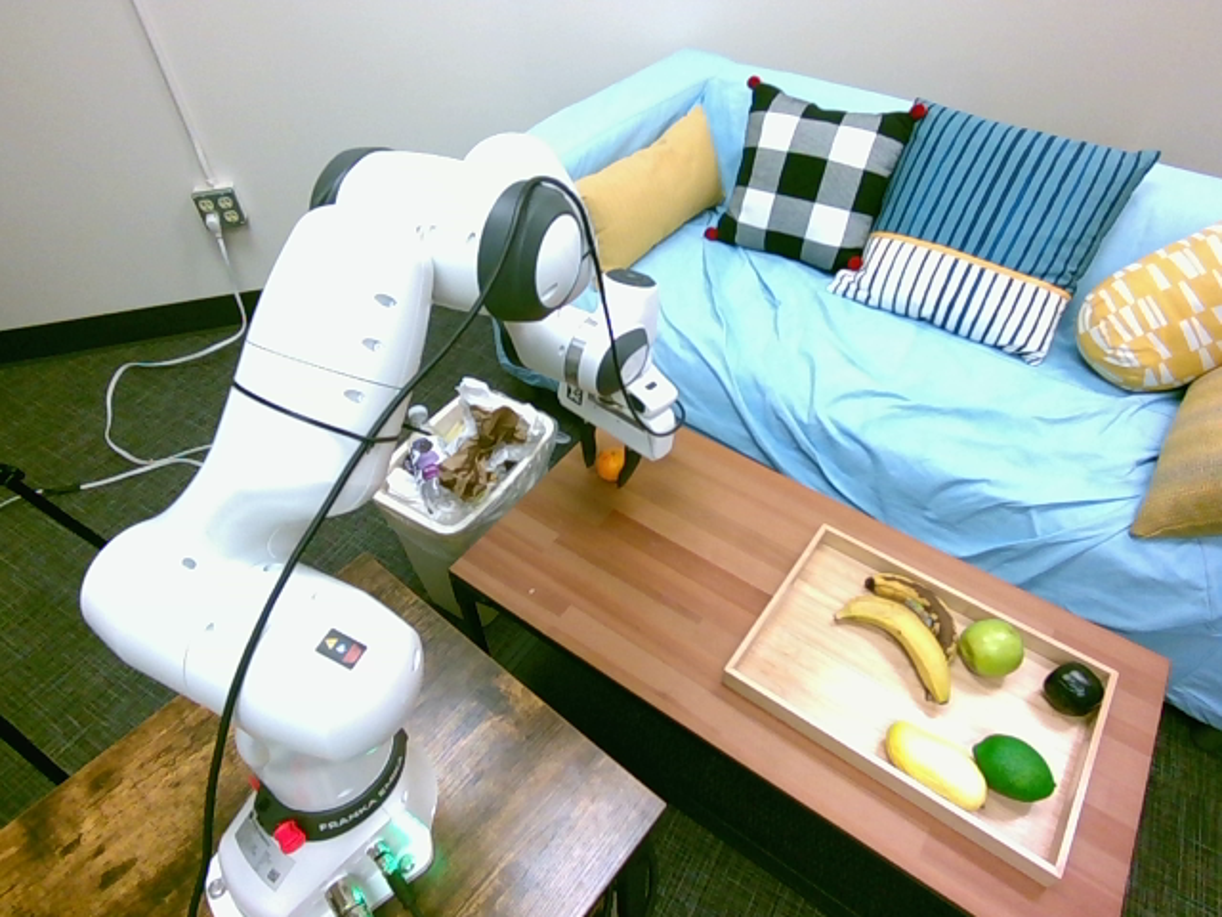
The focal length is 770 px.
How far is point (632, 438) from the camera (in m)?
1.13
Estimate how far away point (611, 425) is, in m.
1.14
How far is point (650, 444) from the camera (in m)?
1.11
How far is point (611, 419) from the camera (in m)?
1.14
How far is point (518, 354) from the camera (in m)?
0.98
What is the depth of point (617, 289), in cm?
98.0
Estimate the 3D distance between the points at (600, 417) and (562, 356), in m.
0.21
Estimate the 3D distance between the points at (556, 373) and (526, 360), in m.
0.04
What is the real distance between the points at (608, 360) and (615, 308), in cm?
7.5
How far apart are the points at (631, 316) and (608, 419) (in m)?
0.21
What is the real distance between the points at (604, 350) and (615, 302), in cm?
7.3
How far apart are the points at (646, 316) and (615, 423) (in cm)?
19.3
